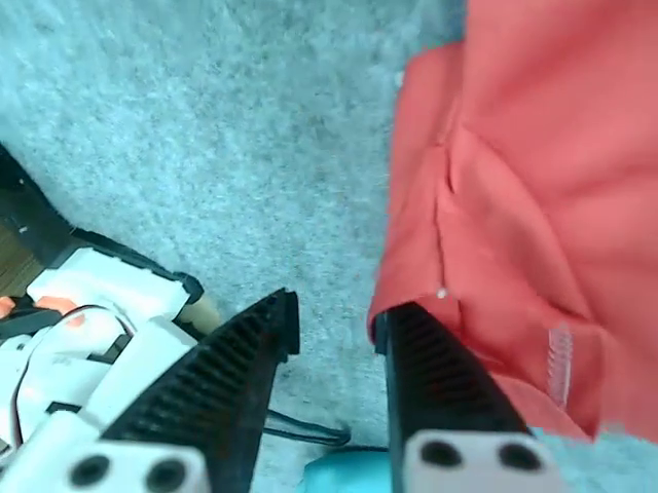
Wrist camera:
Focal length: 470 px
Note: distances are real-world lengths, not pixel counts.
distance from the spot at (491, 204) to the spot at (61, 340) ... 188 mm.
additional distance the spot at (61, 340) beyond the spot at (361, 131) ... 72 mm.
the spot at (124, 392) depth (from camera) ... 188 mm.
